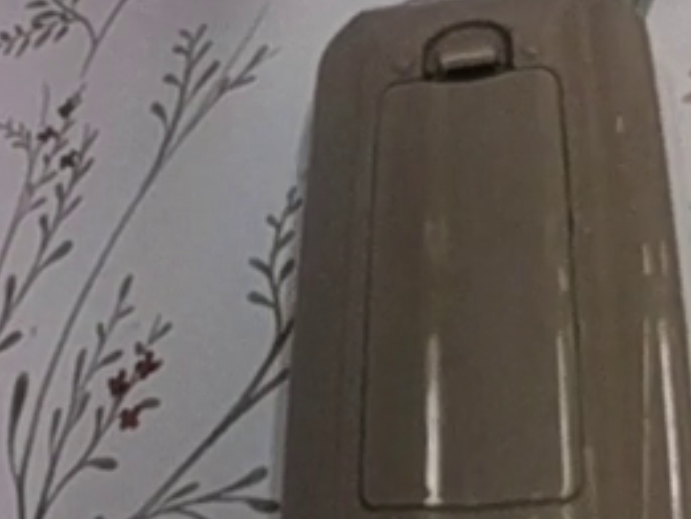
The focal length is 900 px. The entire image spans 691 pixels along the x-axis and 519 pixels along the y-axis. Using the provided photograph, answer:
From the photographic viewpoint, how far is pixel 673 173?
0.125 meters

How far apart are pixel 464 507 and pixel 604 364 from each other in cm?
2.1

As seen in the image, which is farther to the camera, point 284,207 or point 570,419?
point 284,207

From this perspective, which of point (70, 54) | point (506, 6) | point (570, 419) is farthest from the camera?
point (70, 54)

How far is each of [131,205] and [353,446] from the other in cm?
7.4

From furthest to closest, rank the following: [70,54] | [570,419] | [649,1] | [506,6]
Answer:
1. [70,54]
2. [649,1]
3. [506,6]
4. [570,419]

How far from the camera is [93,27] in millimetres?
179

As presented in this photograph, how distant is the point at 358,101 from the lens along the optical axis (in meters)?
0.119

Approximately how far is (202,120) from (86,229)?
2.8cm

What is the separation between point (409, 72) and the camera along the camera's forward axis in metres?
0.117

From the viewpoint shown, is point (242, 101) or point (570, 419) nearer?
point (570, 419)

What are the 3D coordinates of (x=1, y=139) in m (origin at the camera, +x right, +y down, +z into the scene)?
(-0.069, -0.025, 0.173)

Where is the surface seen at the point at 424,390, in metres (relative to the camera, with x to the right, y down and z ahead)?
(0.008, 0.014, 0.096)

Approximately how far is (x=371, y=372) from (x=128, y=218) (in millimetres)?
69

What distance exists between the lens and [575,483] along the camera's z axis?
0.287 ft

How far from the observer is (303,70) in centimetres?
15.5

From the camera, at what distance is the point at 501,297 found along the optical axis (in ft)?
0.324

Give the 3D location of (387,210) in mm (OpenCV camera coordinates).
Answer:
(5, -6, 108)

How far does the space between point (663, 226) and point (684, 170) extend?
0.077 ft

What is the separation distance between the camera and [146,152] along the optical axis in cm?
15.8

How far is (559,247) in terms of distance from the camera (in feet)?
0.328

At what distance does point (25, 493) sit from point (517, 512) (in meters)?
0.083

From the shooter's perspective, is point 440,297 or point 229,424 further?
point 229,424
